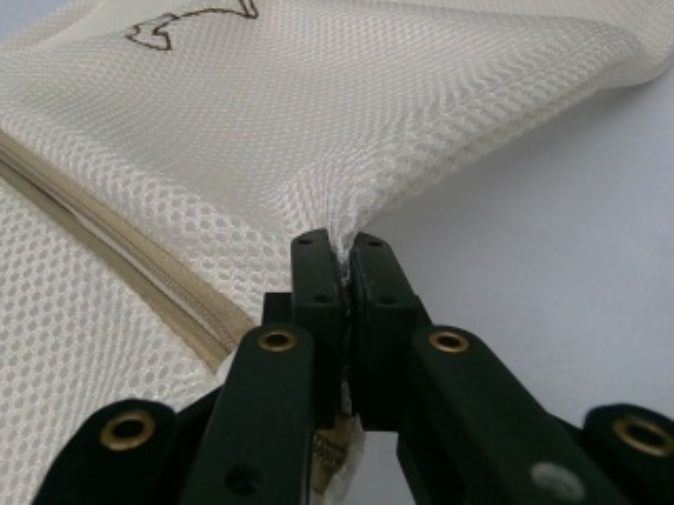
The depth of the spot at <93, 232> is 13.8 centimeters.
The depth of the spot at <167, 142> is 19.5 centimeters.
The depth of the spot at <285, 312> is 8.6 centimeters.
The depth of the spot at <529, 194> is 19.2 centimeters.
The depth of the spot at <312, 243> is 10.3 centimeters.
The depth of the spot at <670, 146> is 20.1 centimeters.
